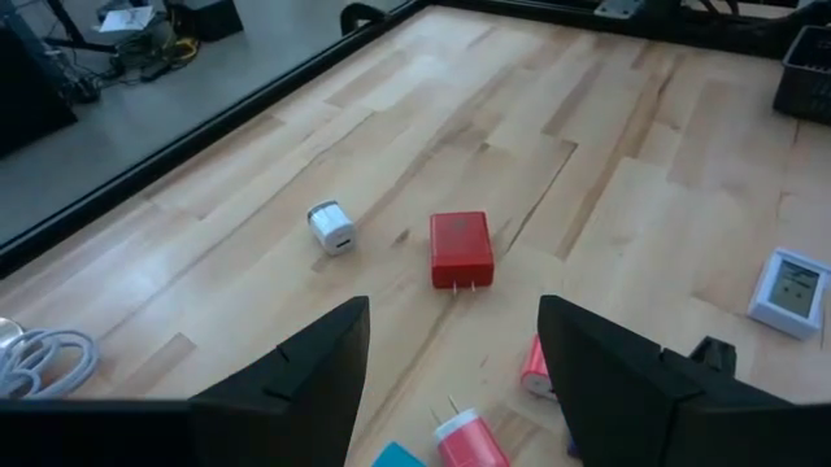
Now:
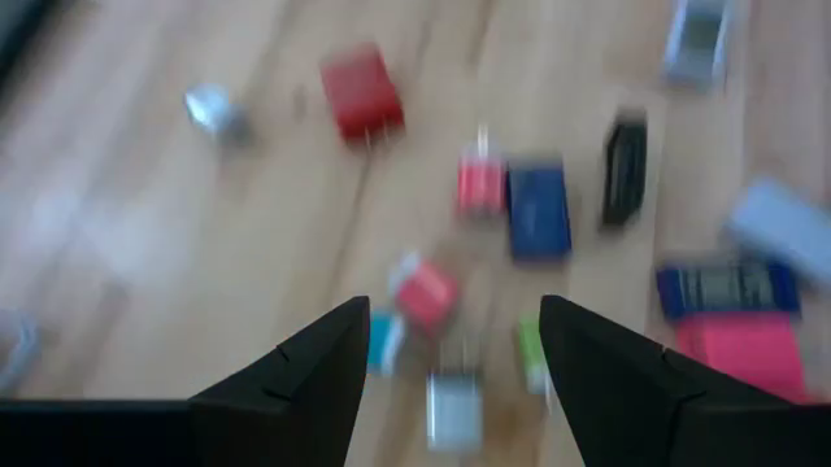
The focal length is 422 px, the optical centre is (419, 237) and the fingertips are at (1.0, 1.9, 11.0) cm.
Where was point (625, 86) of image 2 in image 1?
[710, 314]
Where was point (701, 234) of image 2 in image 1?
out of view
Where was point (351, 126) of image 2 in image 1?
[443, 271]
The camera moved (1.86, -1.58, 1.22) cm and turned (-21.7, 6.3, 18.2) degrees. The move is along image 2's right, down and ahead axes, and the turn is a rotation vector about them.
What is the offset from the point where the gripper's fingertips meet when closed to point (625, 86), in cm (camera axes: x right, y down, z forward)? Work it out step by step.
In image 1: (710, 314)
Lens distortion: small, but the parallax is too slight for a reliable depth
Depth ≈ 28.1 cm
Right of the camera ≈ 13.9 cm
Down from the camera ≈ -10.2 cm
From the fingertips = (right, down, depth) - fingertips = (13.9, -10.2, 28.1) - (1.0, 1.9, 11.0) = (12.9, -12.1, 17.1) cm
Between the fingers? no
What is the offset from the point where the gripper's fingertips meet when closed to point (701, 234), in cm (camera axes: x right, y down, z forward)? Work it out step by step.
In image 1: out of view, so can't triangulate
Depth ≈ 24.5 cm
Right of the camera ≈ 16.6 cm
Down from the camera ≈ -0.2 cm
From the fingertips = (right, down, depth) - fingertips = (16.6, -0.2, 24.5) - (1.0, 1.9, 11.0) = (15.6, -2.1, 13.5) cm
Between the fingers? no
